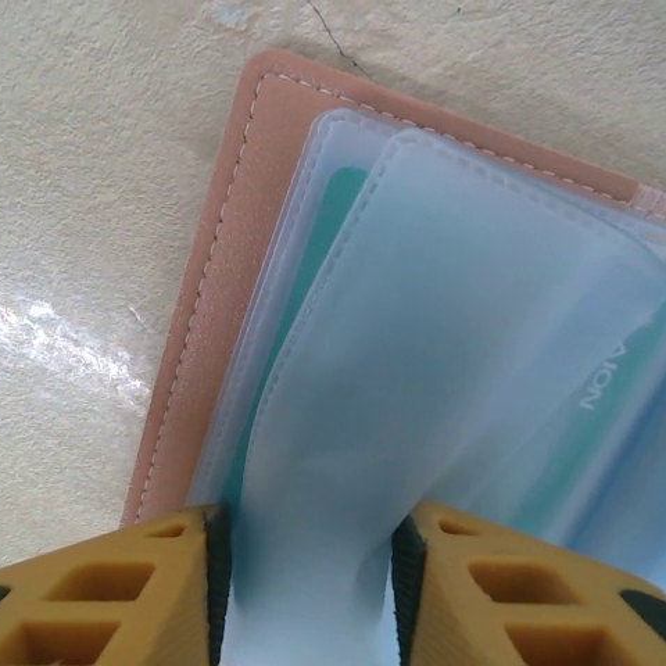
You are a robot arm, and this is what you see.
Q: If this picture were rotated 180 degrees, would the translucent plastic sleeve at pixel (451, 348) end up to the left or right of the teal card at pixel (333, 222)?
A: Left
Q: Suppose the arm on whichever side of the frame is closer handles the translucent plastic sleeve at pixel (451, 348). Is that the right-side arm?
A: Yes
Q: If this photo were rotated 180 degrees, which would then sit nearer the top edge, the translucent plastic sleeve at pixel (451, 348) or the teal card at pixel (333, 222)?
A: The translucent plastic sleeve
